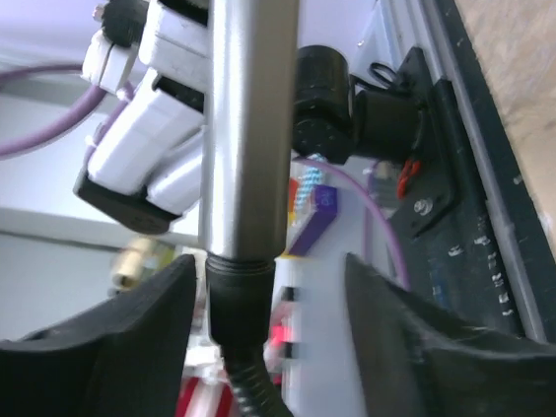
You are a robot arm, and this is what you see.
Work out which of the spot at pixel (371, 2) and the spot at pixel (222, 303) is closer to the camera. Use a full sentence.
Weighing the spot at pixel (371, 2) against the spot at pixel (222, 303) for camera distance, the nearer is the spot at pixel (222, 303).
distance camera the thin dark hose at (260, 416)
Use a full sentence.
The z-distance from the camera to the thin dark hose at (260, 416) is 118 mm.
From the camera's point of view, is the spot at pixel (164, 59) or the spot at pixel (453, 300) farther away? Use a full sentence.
When the spot at pixel (453, 300) and the spot at pixel (164, 59) are compared by camera distance, the farther is the spot at pixel (453, 300).
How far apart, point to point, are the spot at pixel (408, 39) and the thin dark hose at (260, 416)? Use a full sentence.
The distance from the spot at pixel (408, 39) to the thin dark hose at (260, 416) is 446 mm.
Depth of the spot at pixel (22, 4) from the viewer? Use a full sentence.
The scene depth at the spot at pixel (22, 4) is 665 mm.
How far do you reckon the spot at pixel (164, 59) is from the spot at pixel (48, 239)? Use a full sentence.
Measured point to point, the spot at pixel (164, 59) and the spot at pixel (48, 239) are 3218 mm apart.
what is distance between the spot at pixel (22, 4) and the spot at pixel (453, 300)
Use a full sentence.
Between the spot at pixel (22, 4) and the spot at pixel (453, 300), the distance is 807 mm.
